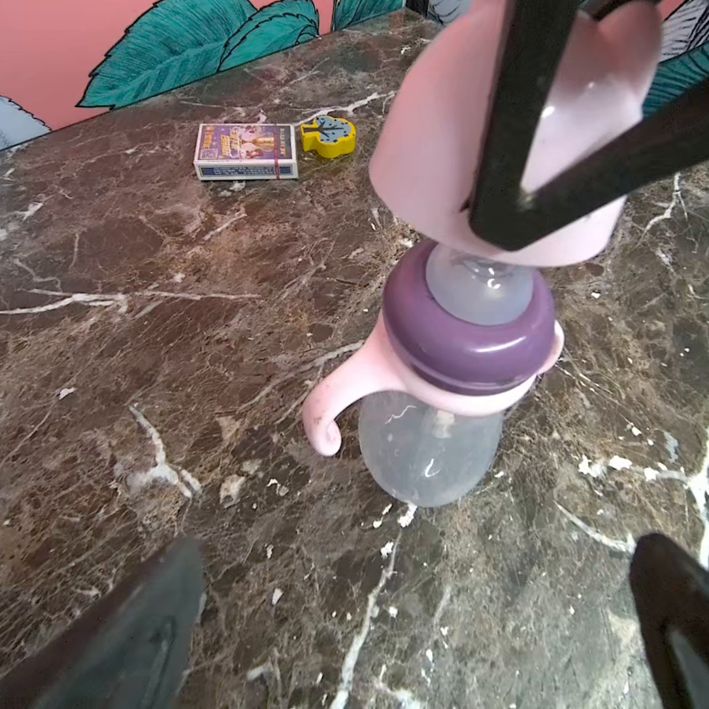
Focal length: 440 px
Comparing the yellow clock-shaped toy at (330, 136) and the pink dome cap at (425, 129), the more distant object is the yellow clock-shaped toy.
The estimated length of the small card box at (246, 150) is 8.9 cm.
The small card box at (246, 150) sits 40.5 cm from the camera.
